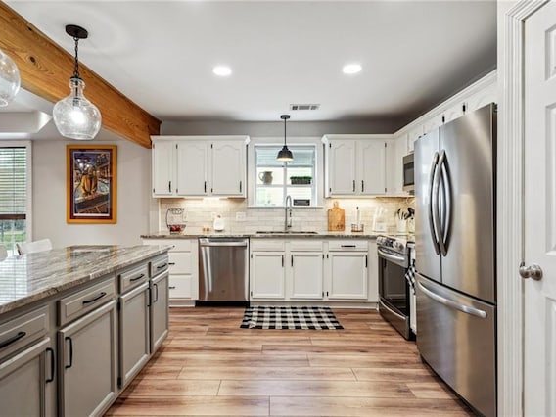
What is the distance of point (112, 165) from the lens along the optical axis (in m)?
4.79

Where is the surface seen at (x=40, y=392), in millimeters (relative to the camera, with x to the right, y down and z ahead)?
(-976, 755, 1292)

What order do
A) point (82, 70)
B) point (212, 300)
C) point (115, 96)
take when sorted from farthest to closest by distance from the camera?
point (212, 300) → point (115, 96) → point (82, 70)

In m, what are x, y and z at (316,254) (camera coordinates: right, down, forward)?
(0.49, 0.58, 4.16)

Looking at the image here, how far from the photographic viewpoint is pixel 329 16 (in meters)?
2.16

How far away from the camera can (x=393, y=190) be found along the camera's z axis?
14.6ft

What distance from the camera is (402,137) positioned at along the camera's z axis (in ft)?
13.8

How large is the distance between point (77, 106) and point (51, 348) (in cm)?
157

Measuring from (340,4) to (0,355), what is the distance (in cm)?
245

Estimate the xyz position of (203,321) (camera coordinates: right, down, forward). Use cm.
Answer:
(-85, 128, 362)

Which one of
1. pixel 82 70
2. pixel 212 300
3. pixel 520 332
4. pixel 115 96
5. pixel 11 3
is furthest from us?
pixel 212 300

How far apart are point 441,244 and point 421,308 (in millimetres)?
670

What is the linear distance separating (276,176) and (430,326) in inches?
120

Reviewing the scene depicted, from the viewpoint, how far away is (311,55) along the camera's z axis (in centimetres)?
269

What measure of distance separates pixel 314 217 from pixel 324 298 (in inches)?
47.5

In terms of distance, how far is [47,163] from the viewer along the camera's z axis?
4806mm

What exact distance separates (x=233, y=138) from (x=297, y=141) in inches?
37.7

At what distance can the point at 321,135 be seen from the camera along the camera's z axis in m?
4.85

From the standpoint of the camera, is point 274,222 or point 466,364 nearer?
point 466,364

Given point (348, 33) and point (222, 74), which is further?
point (222, 74)

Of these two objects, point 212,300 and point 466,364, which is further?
point 212,300

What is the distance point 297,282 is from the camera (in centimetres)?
417

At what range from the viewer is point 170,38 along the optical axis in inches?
93.6
